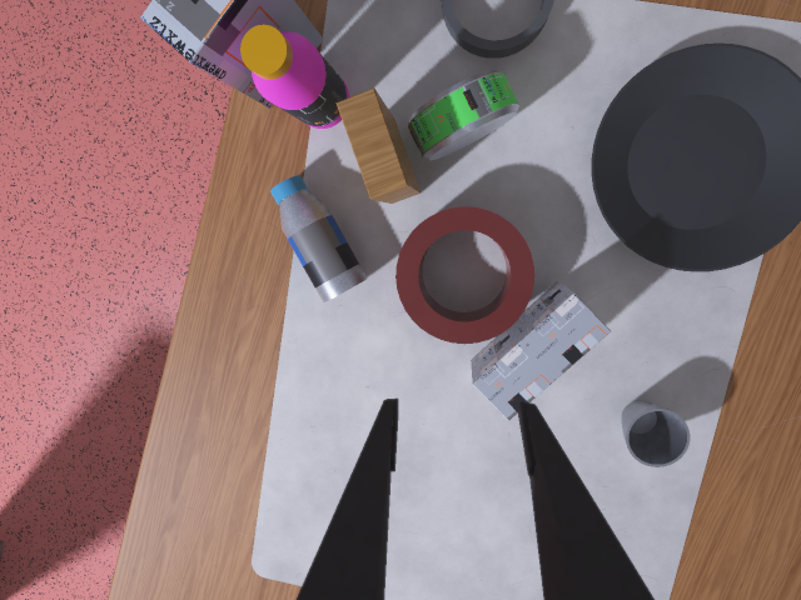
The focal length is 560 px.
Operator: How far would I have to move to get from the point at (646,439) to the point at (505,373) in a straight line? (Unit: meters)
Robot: 0.167
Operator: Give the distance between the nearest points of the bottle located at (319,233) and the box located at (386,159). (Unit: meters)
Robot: 0.049
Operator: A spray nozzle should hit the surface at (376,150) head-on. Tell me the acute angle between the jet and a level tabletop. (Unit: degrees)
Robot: 90
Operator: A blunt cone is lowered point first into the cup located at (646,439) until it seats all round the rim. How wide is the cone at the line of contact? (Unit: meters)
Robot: 0.046
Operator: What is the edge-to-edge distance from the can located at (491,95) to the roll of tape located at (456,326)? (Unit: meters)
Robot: 0.042
